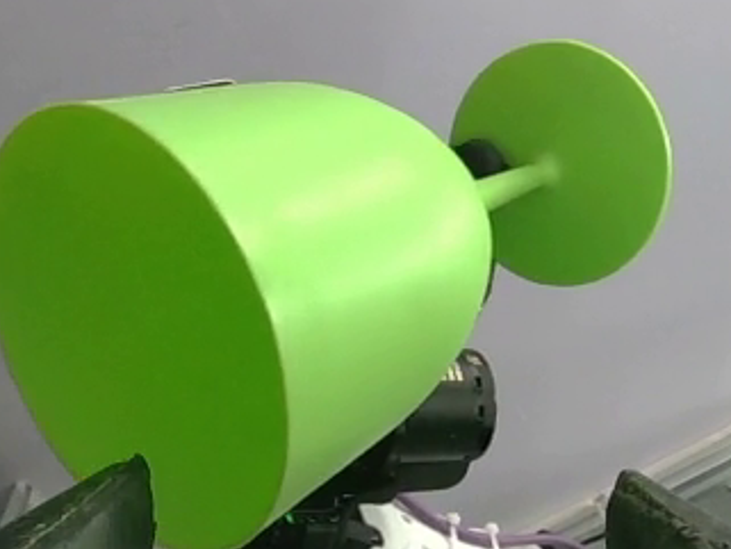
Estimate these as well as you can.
Operator: distance from camera to the spot at pixel [126, 121]?
Robot: 13.5 cm.
Operator: Say the depth of the spot at pixel [294, 295].
Robot: 13.2 cm.
Operator: For this image, determine the depth of the spot at pixel [543, 30].
Robot: 70.7 cm.
Operator: The spot at pixel [388, 151] and the spot at pixel [488, 463]: how much farther off is the second one?
Robot: 66.4 cm.
Operator: The spot at pixel [265, 133] and the spot at pixel [577, 397]: which one is nearer to the camera?
Robot: The spot at pixel [265, 133].
